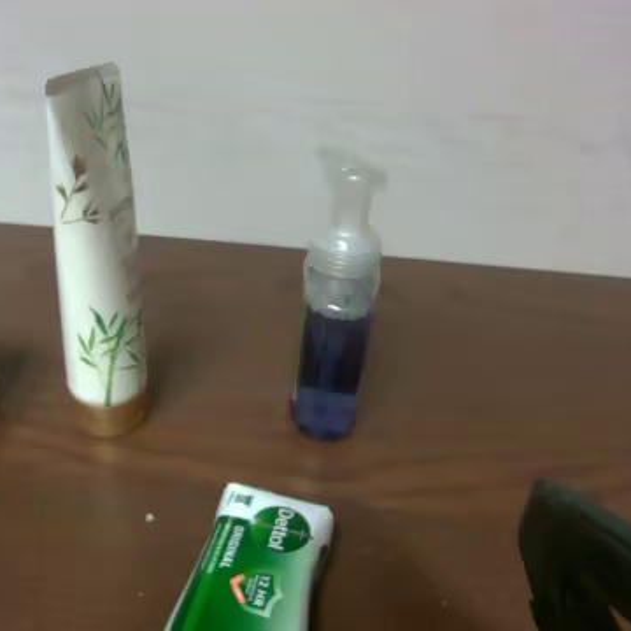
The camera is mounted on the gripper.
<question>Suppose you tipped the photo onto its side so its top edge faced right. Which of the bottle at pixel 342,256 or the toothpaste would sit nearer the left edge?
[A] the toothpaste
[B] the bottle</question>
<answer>[A]</answer>
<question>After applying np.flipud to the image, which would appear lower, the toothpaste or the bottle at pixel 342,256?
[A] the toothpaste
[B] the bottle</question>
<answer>[B]</answer>
